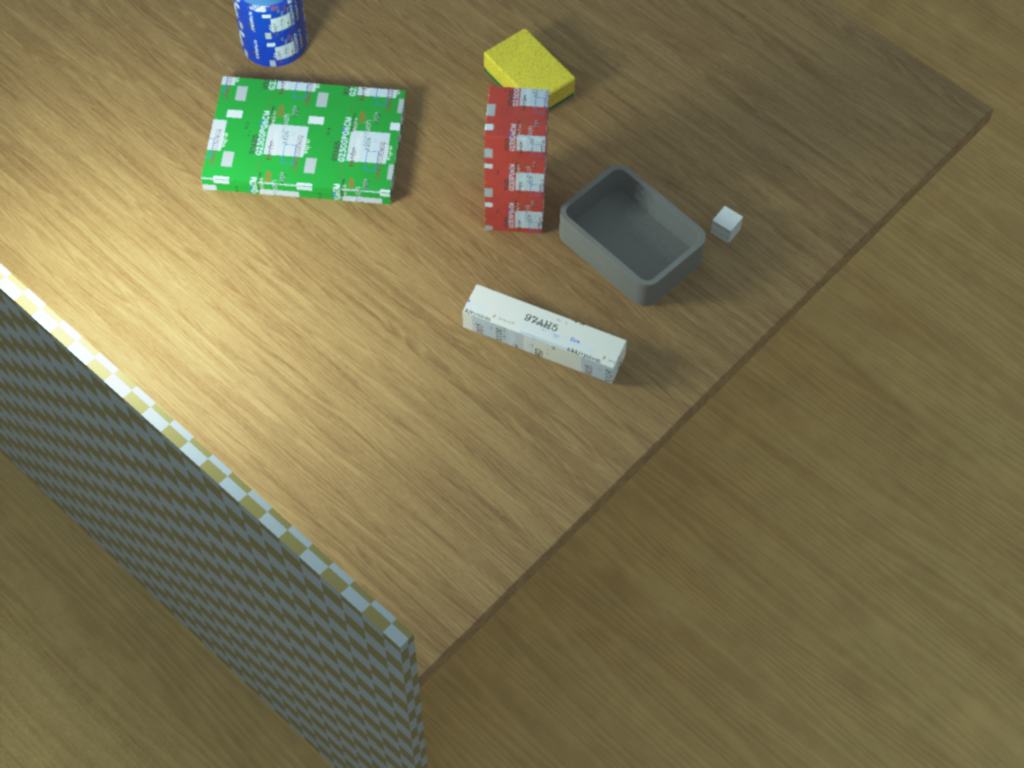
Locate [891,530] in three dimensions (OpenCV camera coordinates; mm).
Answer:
(582, 225, 2783)

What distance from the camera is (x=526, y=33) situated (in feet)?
7.954

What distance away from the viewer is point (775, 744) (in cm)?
261.3

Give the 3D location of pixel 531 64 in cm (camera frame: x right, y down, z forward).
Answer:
(2.6, -42.2, 239.8)

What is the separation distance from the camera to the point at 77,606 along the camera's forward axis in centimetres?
271.0

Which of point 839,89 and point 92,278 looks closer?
point 92,278

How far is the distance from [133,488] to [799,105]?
1004 millimetres

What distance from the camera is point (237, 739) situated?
261.0 cm

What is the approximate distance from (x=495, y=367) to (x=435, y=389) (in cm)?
7.9

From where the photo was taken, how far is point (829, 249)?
2301 millimetres

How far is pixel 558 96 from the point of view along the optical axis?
2393 mm

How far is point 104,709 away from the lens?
8.632 feet

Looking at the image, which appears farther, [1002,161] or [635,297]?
[1002,161]

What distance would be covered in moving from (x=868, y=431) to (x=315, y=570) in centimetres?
124.7

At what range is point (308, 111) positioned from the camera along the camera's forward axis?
93.37 inches

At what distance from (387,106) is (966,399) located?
110.2 centimetres

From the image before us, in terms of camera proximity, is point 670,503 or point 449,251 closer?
point 449,251
